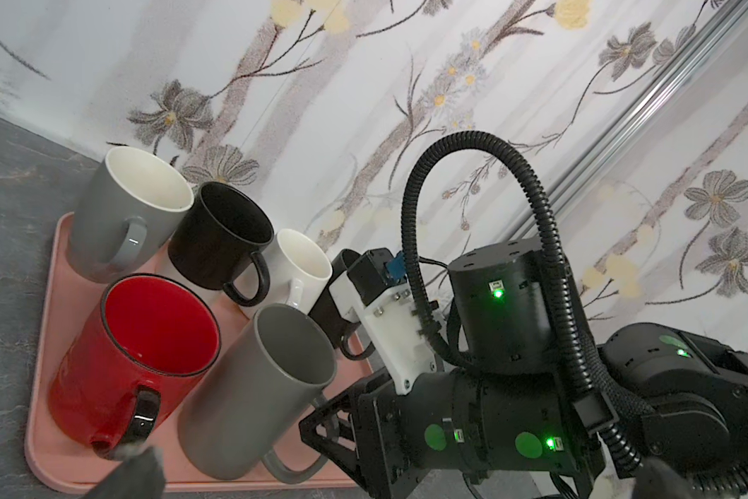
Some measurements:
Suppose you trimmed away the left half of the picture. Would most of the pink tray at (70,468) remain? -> no
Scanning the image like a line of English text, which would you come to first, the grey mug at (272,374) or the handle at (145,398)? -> the handle
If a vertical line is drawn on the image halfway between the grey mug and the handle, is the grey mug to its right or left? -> right
